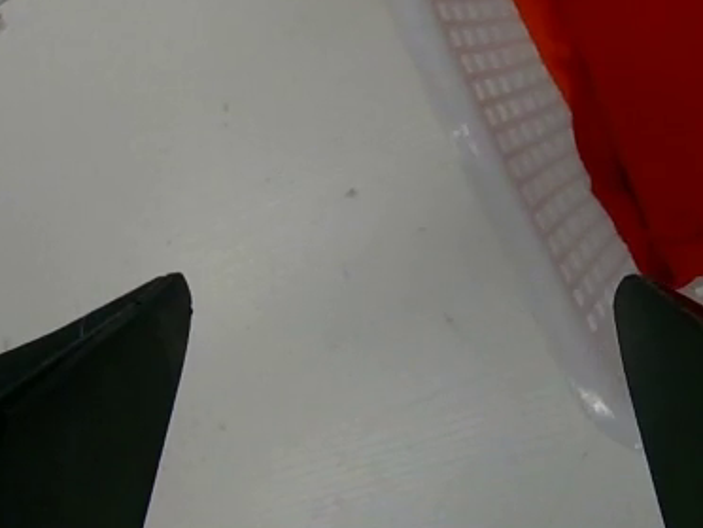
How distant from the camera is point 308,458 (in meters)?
0.433

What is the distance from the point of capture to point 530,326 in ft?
1.216

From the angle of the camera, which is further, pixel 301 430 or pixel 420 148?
pixel 301 430

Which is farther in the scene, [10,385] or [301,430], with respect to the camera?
[301,430]

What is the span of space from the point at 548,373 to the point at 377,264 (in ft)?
0.340

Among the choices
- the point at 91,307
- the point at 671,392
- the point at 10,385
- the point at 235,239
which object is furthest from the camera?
the point at 91,307

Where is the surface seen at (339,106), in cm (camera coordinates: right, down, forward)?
(-0.6, -8.1, 37.9)

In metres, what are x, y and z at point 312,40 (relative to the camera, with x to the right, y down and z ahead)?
(-0.020, -0.114, 0.376)

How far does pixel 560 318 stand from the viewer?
0.866ft

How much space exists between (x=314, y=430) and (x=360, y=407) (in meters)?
0.032

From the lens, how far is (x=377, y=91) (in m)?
0.370

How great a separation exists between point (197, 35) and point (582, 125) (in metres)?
0.212

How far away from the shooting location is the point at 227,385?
1.445 feet

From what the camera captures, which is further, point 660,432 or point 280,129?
point 280,129

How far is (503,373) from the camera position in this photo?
38.2 centimetres

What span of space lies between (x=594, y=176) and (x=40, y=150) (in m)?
0.321

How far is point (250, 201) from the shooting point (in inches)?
16.11

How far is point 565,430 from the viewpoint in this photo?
37.7 cm

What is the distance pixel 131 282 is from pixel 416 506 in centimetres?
20.7

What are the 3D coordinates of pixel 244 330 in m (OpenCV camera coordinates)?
(-0.059, 0.036, 0.429)

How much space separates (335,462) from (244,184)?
163 millimetres

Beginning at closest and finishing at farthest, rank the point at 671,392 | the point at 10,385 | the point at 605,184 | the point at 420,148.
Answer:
the point at 10,385, the point at 671,392, the point at 605,184, the point at 420,148

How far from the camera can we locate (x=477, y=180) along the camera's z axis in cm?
26.1
